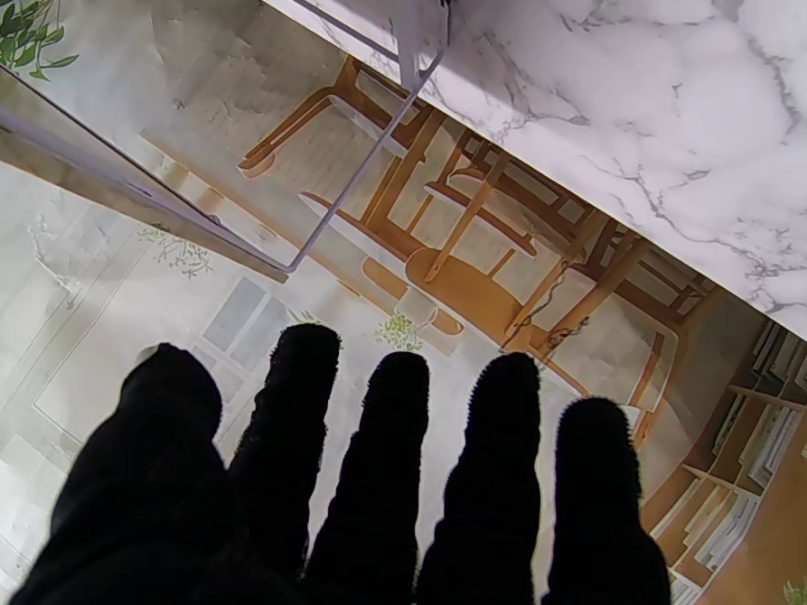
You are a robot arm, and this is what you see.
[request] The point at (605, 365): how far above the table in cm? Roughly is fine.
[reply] It's 5 cm up.
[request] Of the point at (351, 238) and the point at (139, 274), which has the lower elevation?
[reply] The point at (351, 238) is lower.
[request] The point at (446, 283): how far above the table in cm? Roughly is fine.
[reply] Its height is 8 cm.
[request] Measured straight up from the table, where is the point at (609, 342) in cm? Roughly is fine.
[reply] It's 3 cm up.
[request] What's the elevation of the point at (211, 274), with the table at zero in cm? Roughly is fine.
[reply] Its height is 24 cm.
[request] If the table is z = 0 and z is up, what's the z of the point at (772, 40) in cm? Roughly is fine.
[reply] Its height is 0 cm.
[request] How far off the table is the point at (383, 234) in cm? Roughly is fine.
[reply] It's 8 cm up.
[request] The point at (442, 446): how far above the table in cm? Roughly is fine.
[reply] It's 25 cm up.
